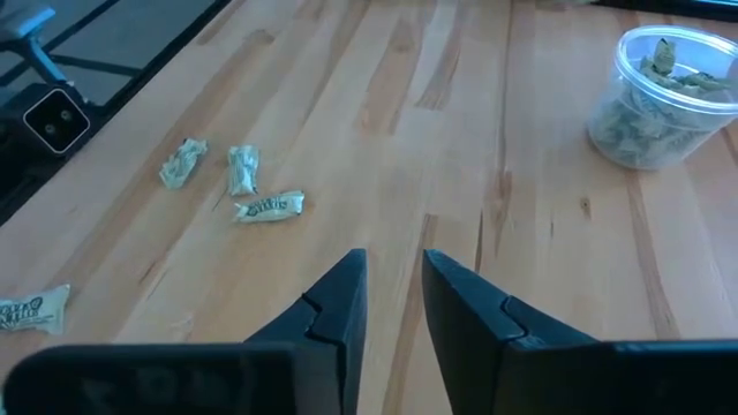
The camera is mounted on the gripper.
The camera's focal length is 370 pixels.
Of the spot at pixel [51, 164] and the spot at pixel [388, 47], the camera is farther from the spot at pixel [388, 47].
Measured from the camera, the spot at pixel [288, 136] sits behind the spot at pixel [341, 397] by 29.5cm.
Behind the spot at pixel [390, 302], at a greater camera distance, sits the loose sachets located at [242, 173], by 5.3cm.
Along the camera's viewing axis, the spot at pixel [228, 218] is 29.8cm out.
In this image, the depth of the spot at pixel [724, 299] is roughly 26.1cm.
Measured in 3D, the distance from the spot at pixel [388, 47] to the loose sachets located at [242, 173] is 24.6cm.
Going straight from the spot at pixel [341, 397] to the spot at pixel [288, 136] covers 31.8cm.
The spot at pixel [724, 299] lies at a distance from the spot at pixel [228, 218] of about 36.7cm.
